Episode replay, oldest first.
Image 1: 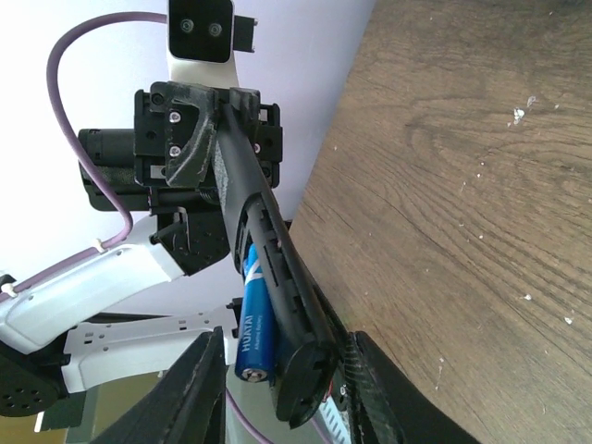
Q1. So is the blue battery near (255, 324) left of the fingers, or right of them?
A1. For the blue battery near (255, 324), it's left.

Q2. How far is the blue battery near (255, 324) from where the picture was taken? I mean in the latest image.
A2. The blue battery near (255, 324) sits about 93 mm away.

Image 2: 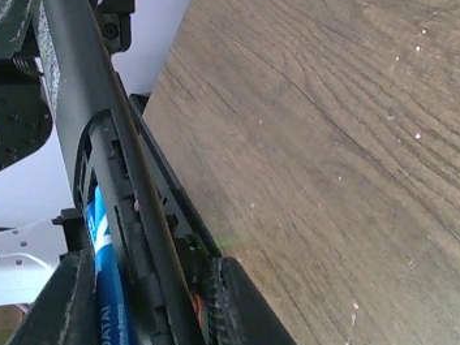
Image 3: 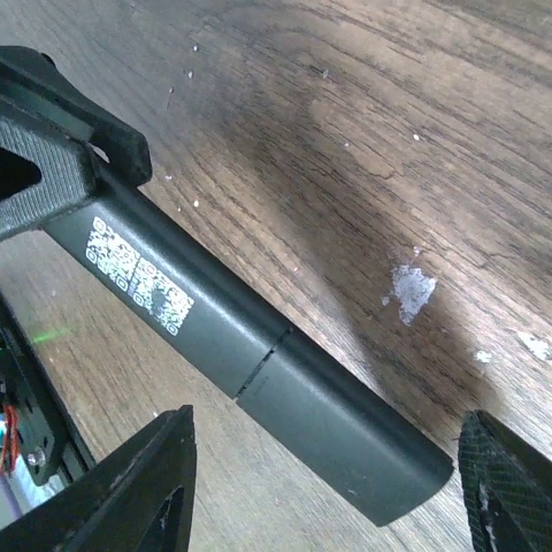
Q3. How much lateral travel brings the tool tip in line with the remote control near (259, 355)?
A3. Looks like 24 mm to the left.

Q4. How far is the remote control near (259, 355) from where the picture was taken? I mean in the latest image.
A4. Close to 129 mm.

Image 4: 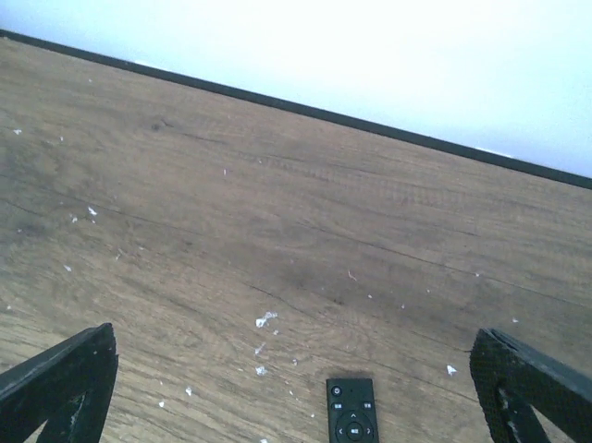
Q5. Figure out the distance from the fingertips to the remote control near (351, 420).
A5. Roughly 233 mm.

